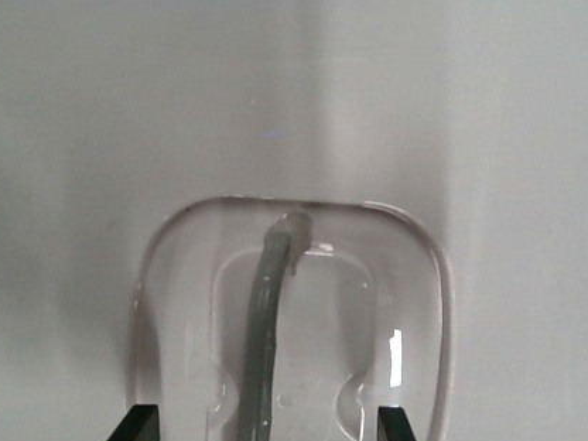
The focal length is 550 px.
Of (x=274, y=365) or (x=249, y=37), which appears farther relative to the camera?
(x=274, y=365)

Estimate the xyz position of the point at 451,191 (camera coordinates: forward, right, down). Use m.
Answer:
(0.153, 0.044, -0.008)

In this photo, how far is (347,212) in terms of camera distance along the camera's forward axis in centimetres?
15.9

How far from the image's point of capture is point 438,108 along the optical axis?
0.147 meters

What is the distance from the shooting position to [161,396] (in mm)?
169

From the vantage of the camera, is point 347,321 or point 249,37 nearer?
point 249,37

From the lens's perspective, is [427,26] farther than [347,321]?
No

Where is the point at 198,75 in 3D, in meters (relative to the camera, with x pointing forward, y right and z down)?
(0.146, -0.025, -0.038)

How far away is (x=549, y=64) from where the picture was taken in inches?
5.71

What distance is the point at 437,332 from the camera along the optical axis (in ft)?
0.539

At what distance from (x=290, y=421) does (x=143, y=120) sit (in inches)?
3.97

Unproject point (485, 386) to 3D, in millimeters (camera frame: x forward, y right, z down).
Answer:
(167, 59, 52)

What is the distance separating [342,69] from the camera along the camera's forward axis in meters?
0.146

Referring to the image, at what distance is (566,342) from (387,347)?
5.4cm

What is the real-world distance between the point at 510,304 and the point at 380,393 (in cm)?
4.8

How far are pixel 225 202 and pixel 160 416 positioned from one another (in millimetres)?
71

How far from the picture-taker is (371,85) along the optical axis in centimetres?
14.6

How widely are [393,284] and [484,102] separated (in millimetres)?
57

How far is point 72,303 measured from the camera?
162 millimetres

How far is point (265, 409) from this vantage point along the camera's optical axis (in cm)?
16.9

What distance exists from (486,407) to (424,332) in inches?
1.28
